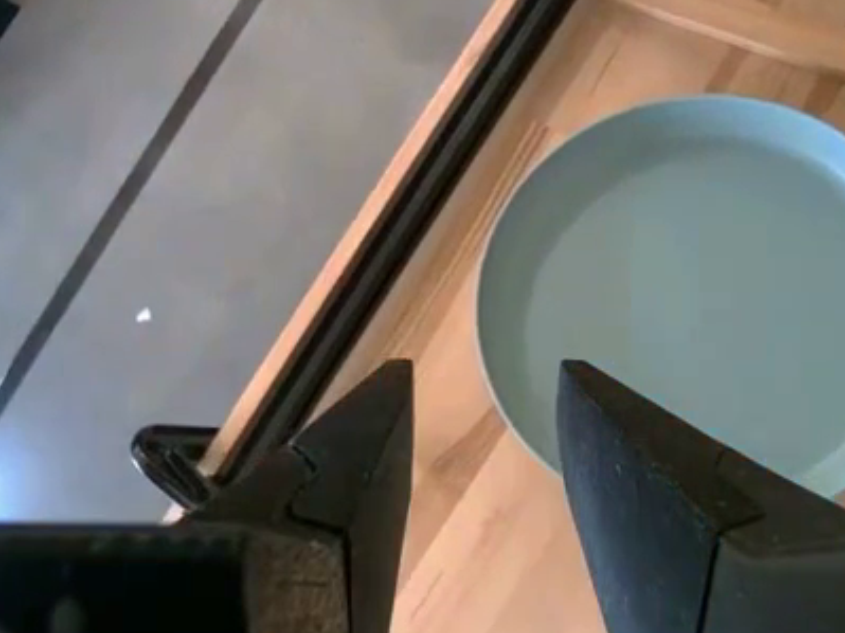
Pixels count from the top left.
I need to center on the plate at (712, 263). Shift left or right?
right

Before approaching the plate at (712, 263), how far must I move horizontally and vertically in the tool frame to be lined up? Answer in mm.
114 right, 45 down

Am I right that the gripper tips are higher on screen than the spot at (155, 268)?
no

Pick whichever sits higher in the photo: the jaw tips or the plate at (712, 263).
the plate at (712, 263)

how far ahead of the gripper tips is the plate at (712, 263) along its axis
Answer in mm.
192

